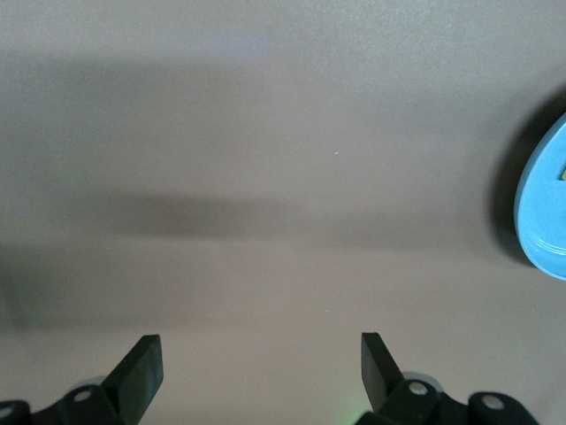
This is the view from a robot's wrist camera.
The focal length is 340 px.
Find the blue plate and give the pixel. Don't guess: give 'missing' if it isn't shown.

544,212

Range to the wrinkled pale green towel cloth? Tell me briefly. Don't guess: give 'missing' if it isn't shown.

missing

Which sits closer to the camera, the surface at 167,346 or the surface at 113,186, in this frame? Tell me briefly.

The closer one is the surface at 113,186.

